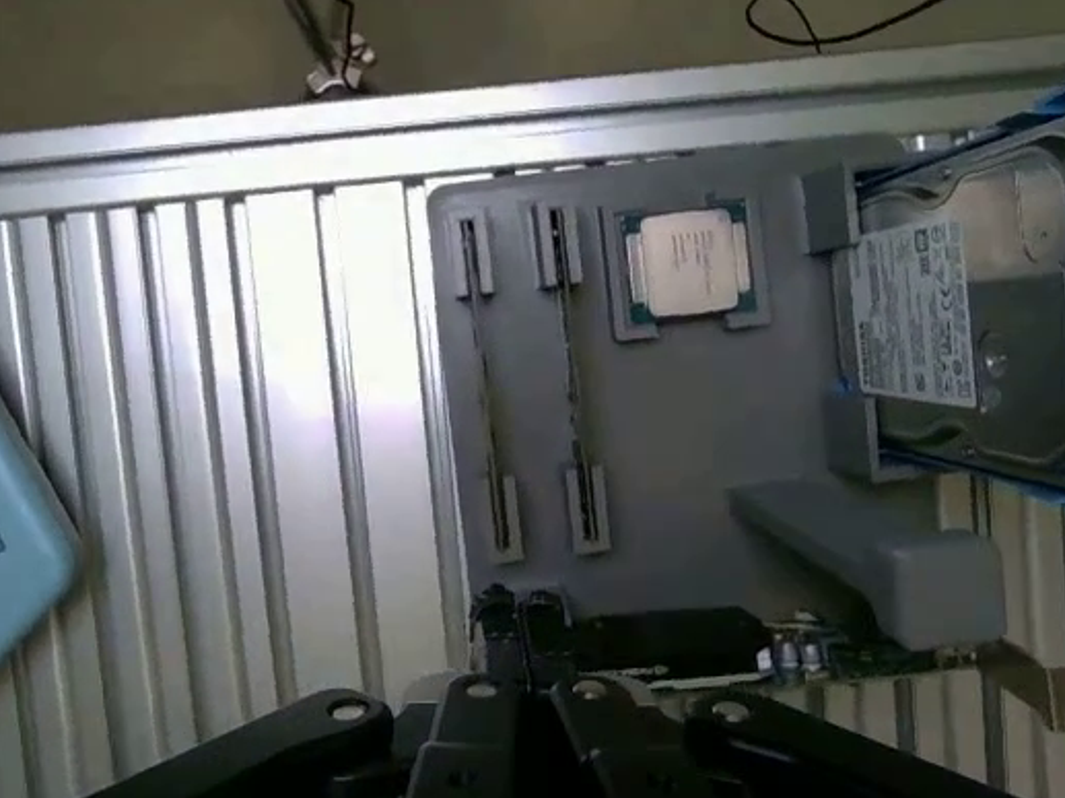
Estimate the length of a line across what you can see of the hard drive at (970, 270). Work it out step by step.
Physical span ≈ 10.2 cm
Edges: (970, 147), (970, 467)
Apparent span = 467 - 147 = 320 px
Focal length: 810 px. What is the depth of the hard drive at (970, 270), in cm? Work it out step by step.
Distance = focal length * physical span / apparent span = 810 * 10.2 / 320 = 25.8 cm
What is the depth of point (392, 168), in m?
0.350
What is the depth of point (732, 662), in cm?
28.0
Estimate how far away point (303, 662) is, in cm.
35.9
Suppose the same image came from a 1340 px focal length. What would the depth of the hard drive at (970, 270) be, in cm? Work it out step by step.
Distance = focal length * physical span / apparent span = 1340 * 10.2 / 320 = 42.7 cm
